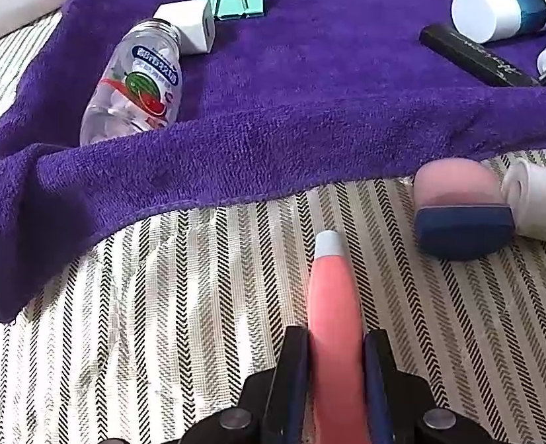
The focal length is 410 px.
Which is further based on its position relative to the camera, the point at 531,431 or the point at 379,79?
the point at 379,79

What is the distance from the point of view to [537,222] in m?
0.123

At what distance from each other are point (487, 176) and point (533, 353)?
6.6 cm

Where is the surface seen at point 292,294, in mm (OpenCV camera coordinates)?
(6, 24, 135)

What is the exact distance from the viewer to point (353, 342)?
0.113m

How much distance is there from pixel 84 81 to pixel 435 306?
202mm

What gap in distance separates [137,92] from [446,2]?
0.222 meters

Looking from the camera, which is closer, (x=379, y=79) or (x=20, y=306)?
(x=20, y=306)

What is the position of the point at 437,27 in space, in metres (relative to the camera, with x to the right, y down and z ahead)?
(0.090, -0.113, 0.199)

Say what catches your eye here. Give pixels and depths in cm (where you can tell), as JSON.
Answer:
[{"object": "purple terry towel", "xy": [340, 96]}, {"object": "pink-and-navy capsule", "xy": [463, 210], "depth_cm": 12.5}]

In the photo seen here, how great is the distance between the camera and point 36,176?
12.7 cm

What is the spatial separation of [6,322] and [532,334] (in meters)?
0.192

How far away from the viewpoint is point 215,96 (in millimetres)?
189

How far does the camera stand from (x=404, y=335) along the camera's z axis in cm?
12.3

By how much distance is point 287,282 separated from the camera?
138 millimetres

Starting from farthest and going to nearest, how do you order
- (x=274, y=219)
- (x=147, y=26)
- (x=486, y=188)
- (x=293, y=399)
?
(x=147, y=26)
(x=274, y=219)
(x=486, y=188)
(x=293, y=399)

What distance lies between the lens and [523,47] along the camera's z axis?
0.207 meters

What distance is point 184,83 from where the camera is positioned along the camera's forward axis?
19.6 cm
